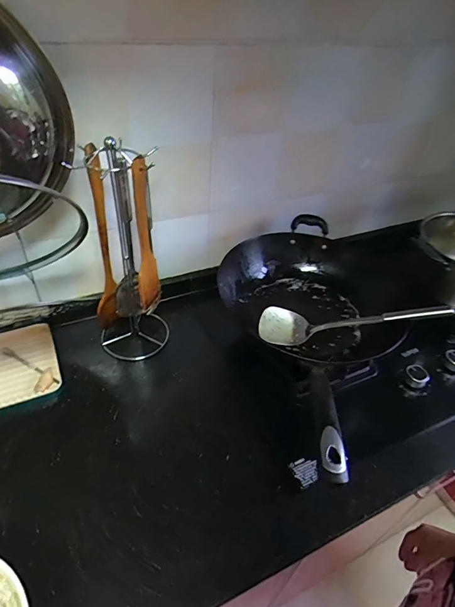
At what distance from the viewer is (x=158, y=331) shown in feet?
2.660

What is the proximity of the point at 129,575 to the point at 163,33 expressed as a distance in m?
0.806

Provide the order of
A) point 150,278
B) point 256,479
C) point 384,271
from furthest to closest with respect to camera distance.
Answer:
1. point 384,271
2. point 150,278
3. point 256,479

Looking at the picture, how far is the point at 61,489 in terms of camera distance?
1.860 feet

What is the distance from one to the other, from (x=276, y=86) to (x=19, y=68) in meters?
0.557

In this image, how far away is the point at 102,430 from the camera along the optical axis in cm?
63.7

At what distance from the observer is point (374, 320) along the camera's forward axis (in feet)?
2.212

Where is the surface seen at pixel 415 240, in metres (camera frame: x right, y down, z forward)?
(0.363, -0.121, 0.736)

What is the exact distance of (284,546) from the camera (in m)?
0.529

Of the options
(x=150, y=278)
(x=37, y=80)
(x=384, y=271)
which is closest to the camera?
(x=37, y=80)

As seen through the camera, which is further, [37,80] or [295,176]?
[295,176]

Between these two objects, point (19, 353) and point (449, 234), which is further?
point (449, 234)

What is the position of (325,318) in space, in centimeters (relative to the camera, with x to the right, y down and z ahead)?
(21.0, 3.2, 81.6)

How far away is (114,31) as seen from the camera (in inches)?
25.05

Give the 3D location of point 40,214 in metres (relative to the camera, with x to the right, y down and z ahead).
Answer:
(-0.288, -0.137, 0.587)

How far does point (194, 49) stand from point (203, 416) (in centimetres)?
61.9

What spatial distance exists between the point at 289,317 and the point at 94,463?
1.410 ft

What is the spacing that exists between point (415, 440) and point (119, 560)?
504mm

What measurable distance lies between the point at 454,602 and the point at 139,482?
1.462 feet

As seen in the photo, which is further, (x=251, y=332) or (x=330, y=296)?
(x=330, y=296)

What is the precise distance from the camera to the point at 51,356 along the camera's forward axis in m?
0.732

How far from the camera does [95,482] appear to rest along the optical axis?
578 mm

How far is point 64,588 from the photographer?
481 mm
